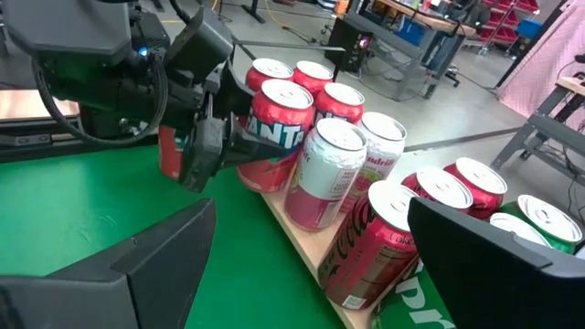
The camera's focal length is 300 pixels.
<question>With a gradient filter shading the lower part of the frame, which of the red cola can at (437, 186) or the red Coca-Cola can at (370, 254) receives heavier shading?</question>
<answer>the red Coca-Cola can</answer>
<question>Which half of the frame is the better place to drop a tool that must not touch the red cola can at (437, 186), left or right?</question>
<answer>left</answer>
